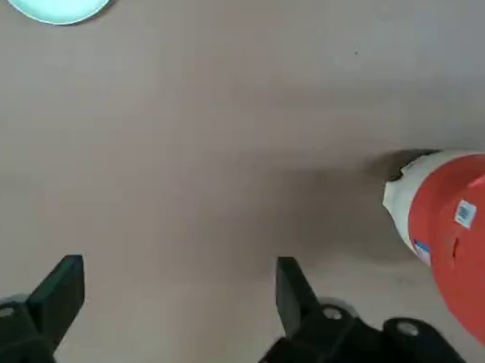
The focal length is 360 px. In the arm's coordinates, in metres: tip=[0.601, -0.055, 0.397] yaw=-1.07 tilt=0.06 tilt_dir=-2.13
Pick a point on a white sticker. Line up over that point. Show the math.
White sticker: at (465, 213)
Going straight down, the gripper lands at: (192, 135)
Offset right in the image ≈ 0.313 m
Offset up in the image ≈ -0.068 m
Image right, in the arm's axes = (cos(yaw), sin(yaw)) = (cos(-1.07), sin(-1.07)) = (0.480, -0.877)
Image up, in the arm's axes = (-sin(yaw), cos(yaw)) = (0.877, 0.480)
Move = offset right × image right + offset up × image up = 0.313 × (0.480, -0.877) + (-0.068) × (0.877, 0.480) = (0.091, -0.307) m
Goal = tip + move = (0.601, -0.055) + (0.091, -0.307) = (0.692, -0.362) m
Distance to move = √(0.091² + (-0.307)²) = 0.320 m
Lined up before the move (within 0.02 m)? 0.320 ≥ 0.02, so no
